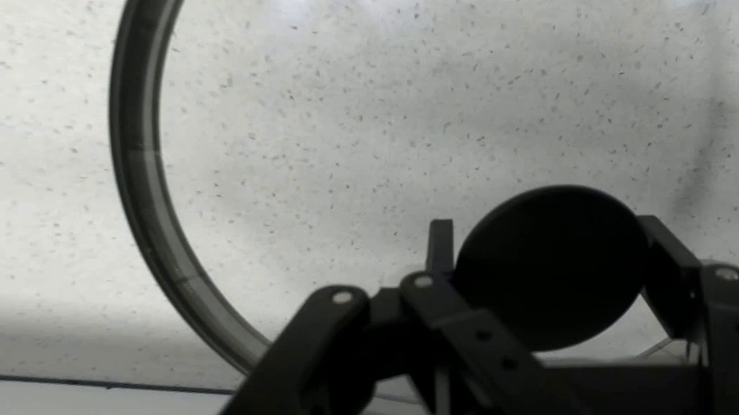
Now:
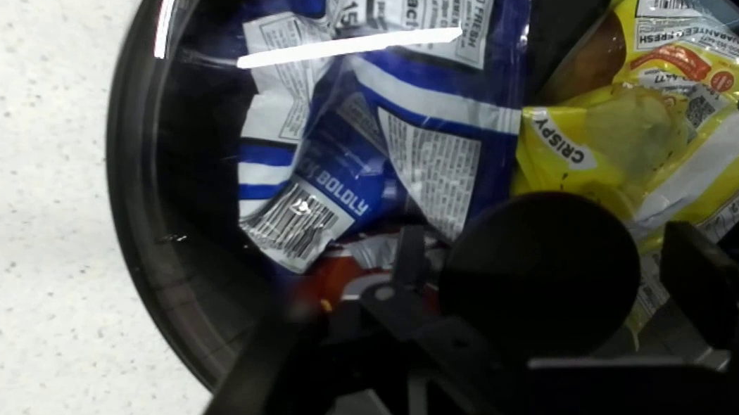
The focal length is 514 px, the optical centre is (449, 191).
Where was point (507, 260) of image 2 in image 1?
moved
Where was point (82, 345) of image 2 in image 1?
out of view
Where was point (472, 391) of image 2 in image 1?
on the gripper
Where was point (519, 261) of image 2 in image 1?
moved
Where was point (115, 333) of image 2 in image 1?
out of view
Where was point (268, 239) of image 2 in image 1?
out of view
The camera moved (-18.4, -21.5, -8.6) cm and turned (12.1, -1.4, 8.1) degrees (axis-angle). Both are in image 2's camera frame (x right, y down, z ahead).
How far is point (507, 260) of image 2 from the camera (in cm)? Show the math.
In image 1: it moved, so can't triangulate
Depth ≈ 14.5 cm
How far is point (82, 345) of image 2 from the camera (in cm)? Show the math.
In image 1: out of view, so can't triangulate
Depth ≈ 27.0 cm
